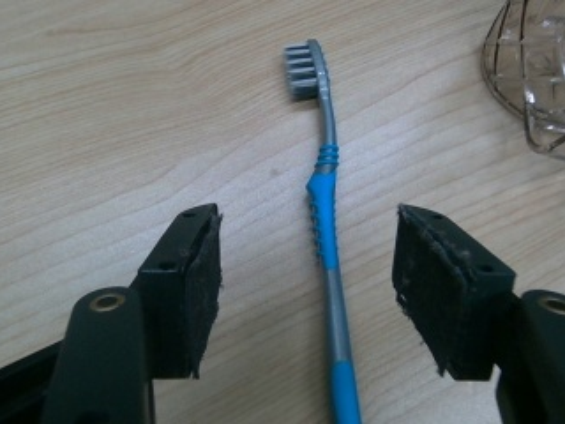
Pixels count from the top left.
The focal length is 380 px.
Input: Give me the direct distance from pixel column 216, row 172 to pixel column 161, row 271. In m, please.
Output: The distance is about 0.093 m.
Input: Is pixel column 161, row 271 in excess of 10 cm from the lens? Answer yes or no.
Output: no
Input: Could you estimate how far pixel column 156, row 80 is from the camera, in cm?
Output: Close to 17.5 cm.
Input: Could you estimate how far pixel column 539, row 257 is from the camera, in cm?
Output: I'd estimate 14.9 cm.
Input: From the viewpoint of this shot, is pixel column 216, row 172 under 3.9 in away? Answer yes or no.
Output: no
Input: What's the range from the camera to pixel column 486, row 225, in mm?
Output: It's 154 mm away.
